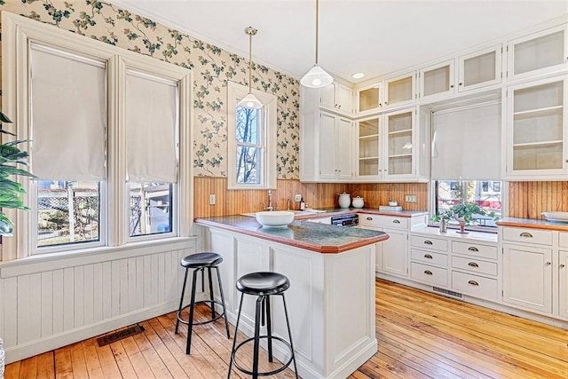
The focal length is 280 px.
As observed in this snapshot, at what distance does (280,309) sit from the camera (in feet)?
6.60

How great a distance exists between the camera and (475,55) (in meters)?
3.13

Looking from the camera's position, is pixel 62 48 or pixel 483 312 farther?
pixel 483 312

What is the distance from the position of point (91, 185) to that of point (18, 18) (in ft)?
4.23

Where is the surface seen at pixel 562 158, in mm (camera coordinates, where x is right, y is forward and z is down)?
(2662, 2635, -297)

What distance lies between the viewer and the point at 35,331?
2051 millimetres

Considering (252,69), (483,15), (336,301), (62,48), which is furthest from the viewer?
(252,69)

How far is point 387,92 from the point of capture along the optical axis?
13.0 ft

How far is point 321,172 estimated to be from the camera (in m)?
3.88

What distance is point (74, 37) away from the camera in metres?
2.19

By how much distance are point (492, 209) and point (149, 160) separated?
394 centimetres

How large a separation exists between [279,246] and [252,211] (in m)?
1.50

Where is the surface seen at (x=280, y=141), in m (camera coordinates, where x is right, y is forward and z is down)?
(-0.05, 3.76, -0.65)

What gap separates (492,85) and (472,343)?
261cm

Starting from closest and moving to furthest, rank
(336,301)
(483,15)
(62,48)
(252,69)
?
(336,301), (62,48), (483,15), (252,69)

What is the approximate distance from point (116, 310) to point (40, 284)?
2.00ft

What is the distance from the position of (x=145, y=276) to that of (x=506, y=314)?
11.5ft

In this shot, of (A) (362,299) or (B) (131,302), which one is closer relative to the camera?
(A) (362,299)

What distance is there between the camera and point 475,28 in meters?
2.78

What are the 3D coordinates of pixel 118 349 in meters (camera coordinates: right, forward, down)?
(-1.28, 2.13, 1.23)

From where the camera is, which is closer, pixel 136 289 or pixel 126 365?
pixel 126 365

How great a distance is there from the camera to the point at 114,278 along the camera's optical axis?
239 cm

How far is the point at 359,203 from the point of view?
4367 mm
